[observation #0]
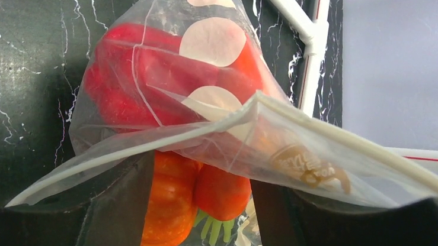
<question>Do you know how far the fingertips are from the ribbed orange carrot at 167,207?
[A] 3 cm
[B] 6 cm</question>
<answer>A</answer>
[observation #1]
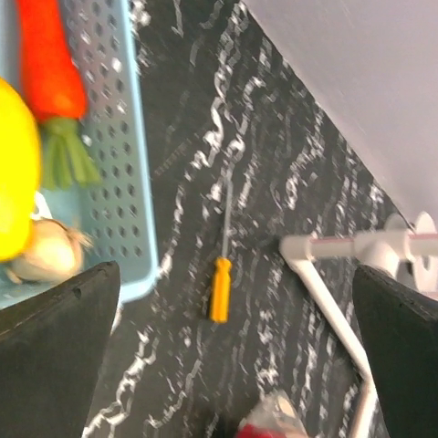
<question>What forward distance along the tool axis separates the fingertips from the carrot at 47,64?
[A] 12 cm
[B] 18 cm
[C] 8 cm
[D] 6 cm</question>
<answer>B</answer>
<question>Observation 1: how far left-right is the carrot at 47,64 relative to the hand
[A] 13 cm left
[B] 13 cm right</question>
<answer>A</answer>
